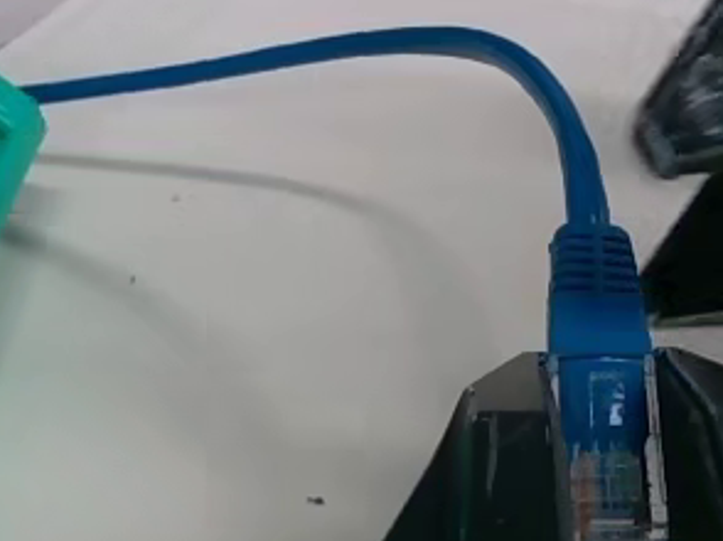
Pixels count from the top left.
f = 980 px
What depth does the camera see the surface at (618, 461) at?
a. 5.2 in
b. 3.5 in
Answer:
b
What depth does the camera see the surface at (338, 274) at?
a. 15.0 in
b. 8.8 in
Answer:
b
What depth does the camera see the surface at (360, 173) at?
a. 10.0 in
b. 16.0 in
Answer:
a
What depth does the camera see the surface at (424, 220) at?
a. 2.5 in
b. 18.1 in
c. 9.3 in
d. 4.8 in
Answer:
c
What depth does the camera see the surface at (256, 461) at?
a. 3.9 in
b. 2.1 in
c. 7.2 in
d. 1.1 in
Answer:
c
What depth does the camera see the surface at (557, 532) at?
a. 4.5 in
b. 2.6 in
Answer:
b
